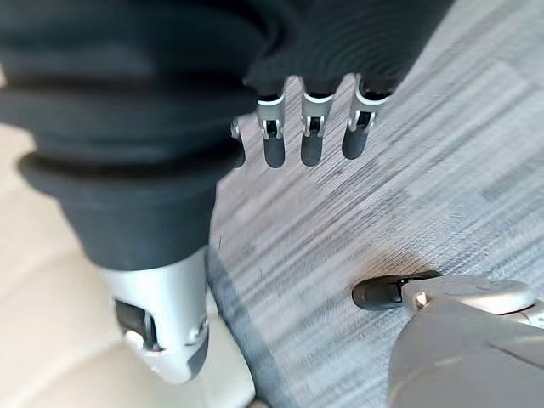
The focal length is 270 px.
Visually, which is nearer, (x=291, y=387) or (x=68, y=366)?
(x=68, y=366)

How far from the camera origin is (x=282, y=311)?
0.66m

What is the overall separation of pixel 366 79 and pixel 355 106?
5.4 cm

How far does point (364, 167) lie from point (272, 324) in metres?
0.44

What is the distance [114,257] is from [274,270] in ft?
2.04

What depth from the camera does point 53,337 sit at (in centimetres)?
41.9

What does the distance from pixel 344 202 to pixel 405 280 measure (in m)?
0.21

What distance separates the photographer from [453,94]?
0.57 m

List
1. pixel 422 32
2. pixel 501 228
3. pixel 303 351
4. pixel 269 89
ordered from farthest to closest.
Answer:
pixel 303 351
pixel 501 228
pixel 269 89
pixel 422 32

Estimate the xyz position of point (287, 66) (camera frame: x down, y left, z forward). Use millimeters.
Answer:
(-40, -7, 70)

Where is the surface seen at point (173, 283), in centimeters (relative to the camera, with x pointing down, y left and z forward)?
(2.0, 2.6, 8.1)

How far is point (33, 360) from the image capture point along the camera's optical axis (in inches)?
16.86

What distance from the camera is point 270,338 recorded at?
662 millimetres

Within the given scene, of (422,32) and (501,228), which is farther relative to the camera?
(501,228)

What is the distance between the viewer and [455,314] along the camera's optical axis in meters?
0.25

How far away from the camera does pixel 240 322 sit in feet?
2.29

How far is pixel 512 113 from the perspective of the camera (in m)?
0.53

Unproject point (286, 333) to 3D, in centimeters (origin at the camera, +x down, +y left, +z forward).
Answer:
(27.9, -6.6, 64.8)

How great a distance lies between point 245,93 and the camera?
0.06m

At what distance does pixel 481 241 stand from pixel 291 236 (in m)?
0.38

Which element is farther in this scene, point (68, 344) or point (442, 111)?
point (442, 111)

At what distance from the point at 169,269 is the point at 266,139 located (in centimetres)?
11.1

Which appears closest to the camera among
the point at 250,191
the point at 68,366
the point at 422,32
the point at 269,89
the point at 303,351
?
the point at 422,32
